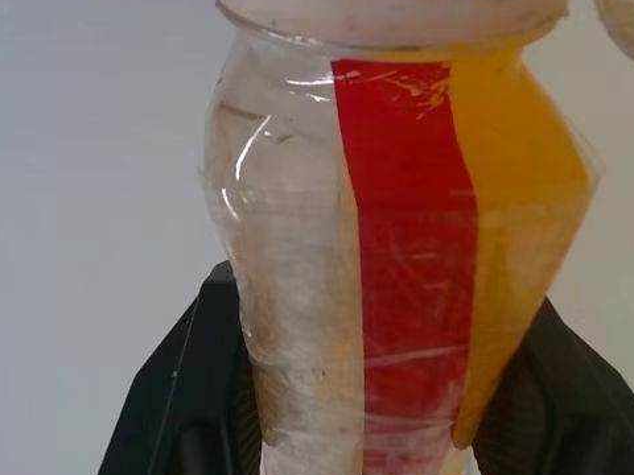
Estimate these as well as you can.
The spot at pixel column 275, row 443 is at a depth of 7.6 centimeters.
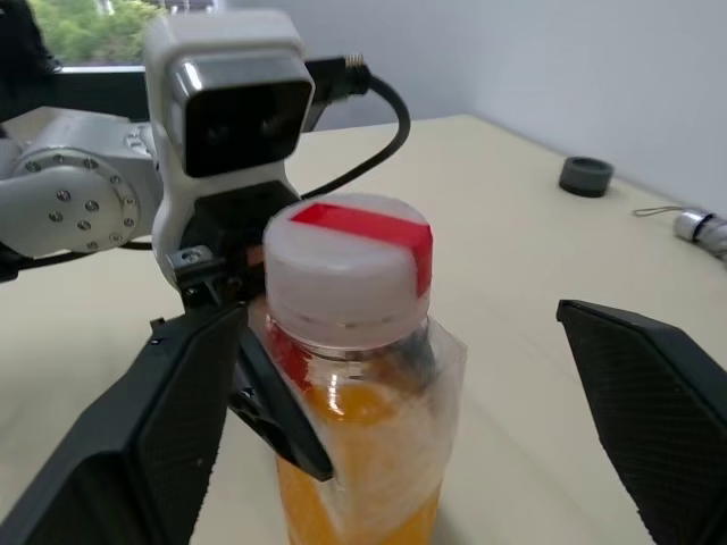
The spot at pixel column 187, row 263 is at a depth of 15.2 centimeters.
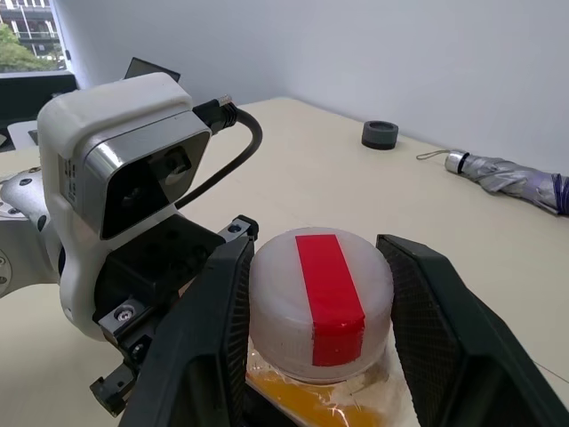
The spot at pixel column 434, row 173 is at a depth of 56.6 centimeters.
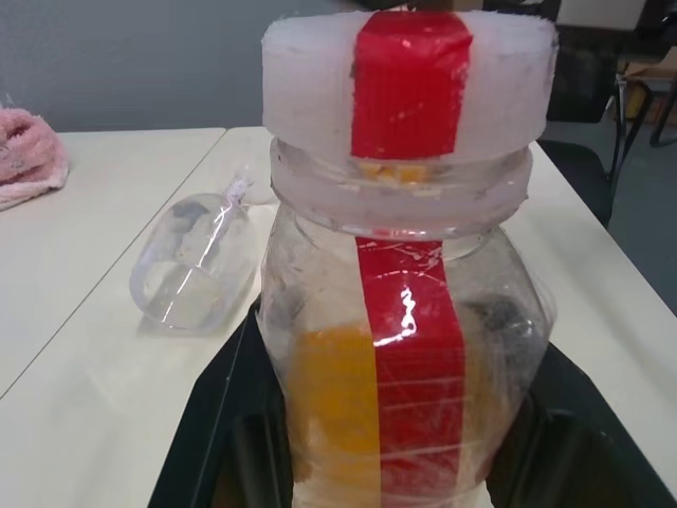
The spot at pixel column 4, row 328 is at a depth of 28.7 centimeters.
